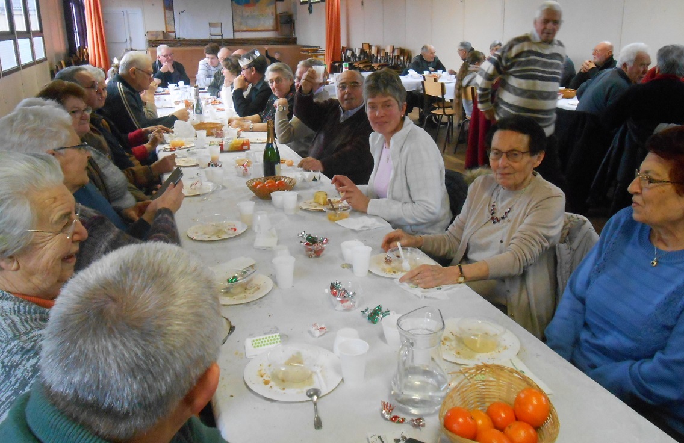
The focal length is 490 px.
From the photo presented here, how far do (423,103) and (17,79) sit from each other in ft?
18.9

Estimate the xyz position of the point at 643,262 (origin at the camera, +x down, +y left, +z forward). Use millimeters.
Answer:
(125, -930, 1515)

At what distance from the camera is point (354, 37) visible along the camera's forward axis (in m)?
13.9

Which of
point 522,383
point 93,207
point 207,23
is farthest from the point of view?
point 207,23

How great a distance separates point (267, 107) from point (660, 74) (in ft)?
11.2

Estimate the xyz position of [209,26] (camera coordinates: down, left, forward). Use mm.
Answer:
(-6328, 4313, 15938)

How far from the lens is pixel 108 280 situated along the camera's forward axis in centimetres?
71

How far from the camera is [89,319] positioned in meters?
0.67

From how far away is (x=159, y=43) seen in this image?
14695mm

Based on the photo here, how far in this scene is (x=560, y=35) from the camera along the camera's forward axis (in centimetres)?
710

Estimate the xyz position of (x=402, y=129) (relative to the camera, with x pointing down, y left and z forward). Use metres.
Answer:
(-0.46, -0.30, 2.45)

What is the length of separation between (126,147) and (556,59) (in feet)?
11.7

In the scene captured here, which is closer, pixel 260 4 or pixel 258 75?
pixel 258 75

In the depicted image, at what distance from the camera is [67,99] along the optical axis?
2.73 metres

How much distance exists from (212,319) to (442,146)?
6.91 m

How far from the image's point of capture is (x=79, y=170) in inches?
79.9

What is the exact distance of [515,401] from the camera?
3.29 ft

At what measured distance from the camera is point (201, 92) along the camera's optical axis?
747 cm

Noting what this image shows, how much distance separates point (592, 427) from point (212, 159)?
9.59 feet

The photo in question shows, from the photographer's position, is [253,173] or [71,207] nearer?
[71,207]

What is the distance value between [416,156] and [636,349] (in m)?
1.23

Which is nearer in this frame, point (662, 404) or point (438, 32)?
point (662, 404)

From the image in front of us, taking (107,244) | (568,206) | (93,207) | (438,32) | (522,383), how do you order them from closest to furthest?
1. (522,383)
2. (107,244)
3. (93,207)
4. (568,206)
5. (438,32)
